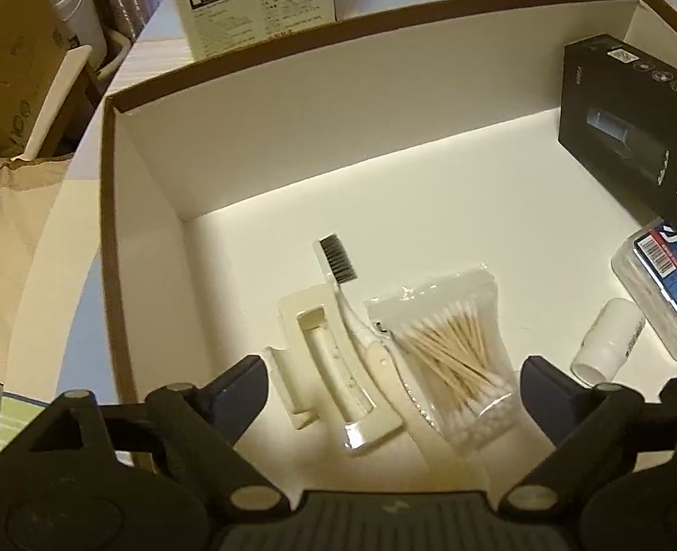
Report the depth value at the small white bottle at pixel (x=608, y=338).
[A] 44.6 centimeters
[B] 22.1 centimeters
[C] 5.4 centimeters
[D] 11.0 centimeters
B

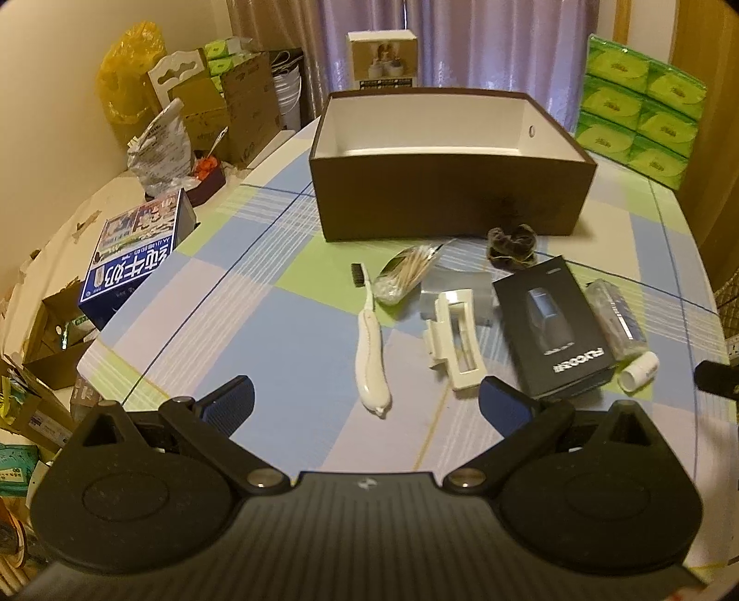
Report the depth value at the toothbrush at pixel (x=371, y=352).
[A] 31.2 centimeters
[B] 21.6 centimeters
A

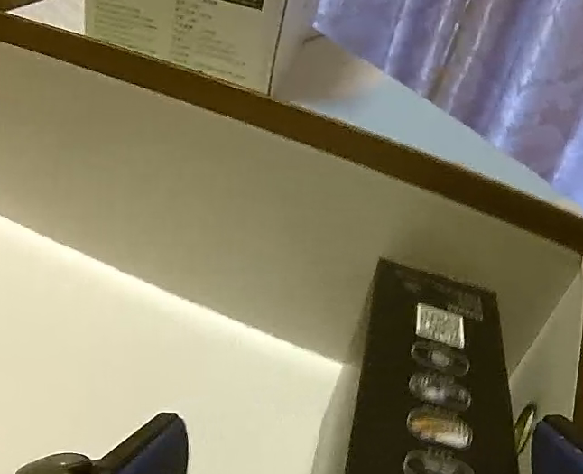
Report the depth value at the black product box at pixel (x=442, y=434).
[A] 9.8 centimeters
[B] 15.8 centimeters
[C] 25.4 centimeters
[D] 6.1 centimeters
B

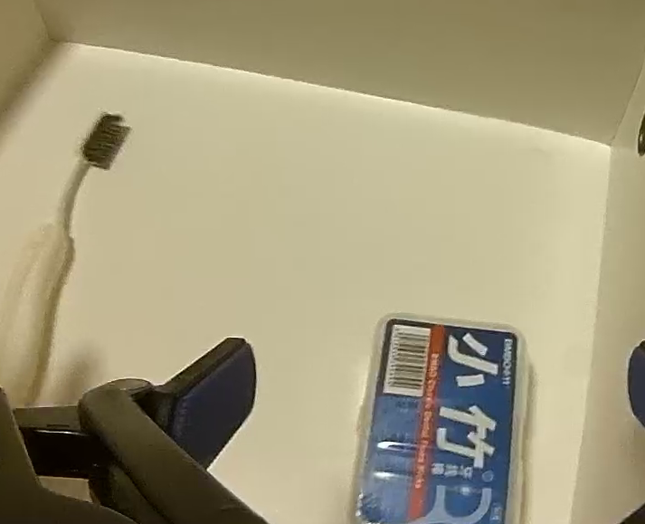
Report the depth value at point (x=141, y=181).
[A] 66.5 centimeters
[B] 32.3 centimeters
B

